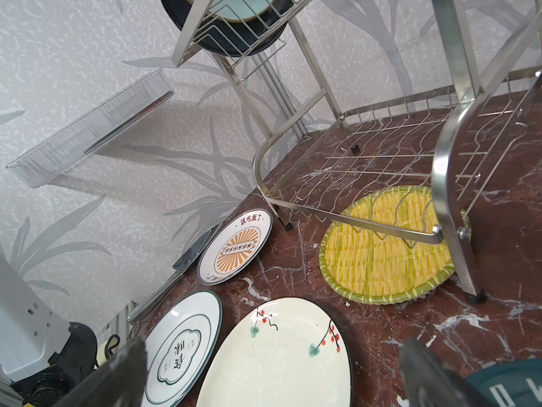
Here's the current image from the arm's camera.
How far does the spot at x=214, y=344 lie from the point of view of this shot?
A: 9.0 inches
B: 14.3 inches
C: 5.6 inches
B
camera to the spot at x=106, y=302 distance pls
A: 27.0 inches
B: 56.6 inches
A
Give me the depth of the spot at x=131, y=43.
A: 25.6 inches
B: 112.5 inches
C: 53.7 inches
A
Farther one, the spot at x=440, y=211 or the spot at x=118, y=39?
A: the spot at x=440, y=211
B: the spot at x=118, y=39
B
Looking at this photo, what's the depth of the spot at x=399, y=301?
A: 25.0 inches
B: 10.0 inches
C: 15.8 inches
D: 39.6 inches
B
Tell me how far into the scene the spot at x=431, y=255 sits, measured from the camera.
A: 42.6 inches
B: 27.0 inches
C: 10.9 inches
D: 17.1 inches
C
